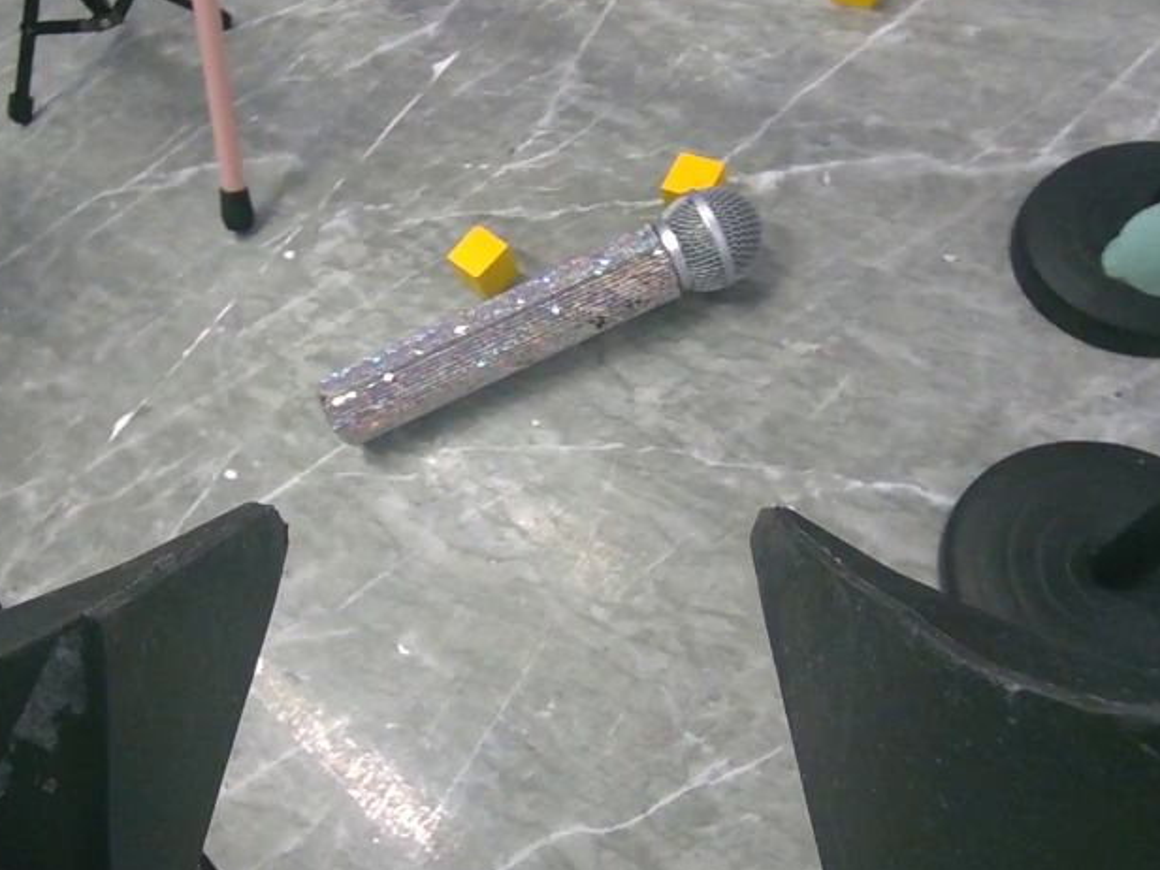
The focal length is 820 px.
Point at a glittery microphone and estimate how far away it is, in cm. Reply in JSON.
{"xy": [686, 253], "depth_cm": 38.4}
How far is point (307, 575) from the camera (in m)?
0.410
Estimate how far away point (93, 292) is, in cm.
52.7
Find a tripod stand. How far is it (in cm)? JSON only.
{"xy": [209, 21], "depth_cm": 44.5}
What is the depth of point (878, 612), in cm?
9.4
